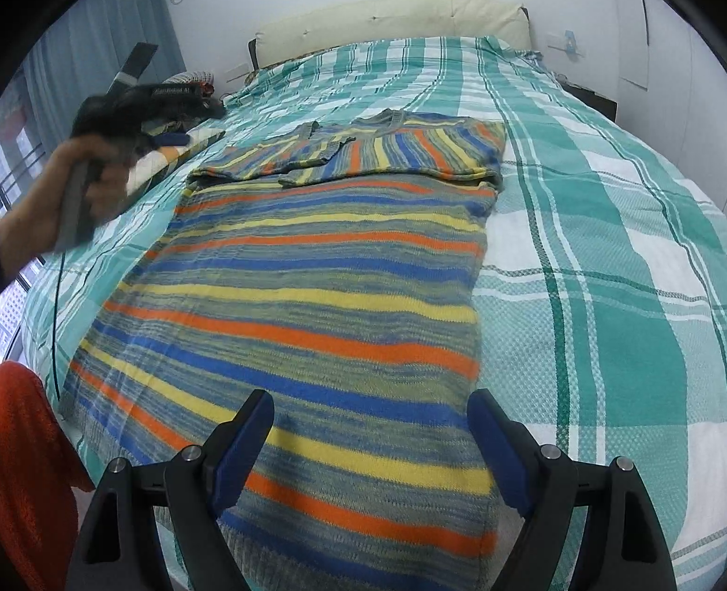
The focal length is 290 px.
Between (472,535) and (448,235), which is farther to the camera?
(448,235)

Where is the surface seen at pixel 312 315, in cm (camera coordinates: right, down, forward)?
(-2.8, 1.1, 15.7)

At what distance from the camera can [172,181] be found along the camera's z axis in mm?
448

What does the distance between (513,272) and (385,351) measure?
3.77 inches

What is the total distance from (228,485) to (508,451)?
8.1 cm

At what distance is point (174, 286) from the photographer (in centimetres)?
21.2

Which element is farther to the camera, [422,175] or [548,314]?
[422,175]

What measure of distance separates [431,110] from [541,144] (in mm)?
222

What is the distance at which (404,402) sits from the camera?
11.5 cm

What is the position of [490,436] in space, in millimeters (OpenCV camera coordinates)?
(42, 46, 81)

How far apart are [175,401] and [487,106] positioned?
0.649 meters

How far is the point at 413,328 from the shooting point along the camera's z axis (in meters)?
0.139

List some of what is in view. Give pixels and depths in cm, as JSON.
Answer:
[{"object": "teal-and-white checked cotton cover", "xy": [599, 256], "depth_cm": 15.5}]

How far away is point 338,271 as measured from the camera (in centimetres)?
17.6

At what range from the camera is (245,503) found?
9.7 centimetres

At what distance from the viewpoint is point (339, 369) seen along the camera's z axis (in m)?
0.132

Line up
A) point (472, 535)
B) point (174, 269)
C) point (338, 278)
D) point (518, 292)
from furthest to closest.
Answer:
point (174, 269)
point (338, 278)
point (518, 292)
point (472, 535)

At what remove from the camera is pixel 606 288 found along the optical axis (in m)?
0.135
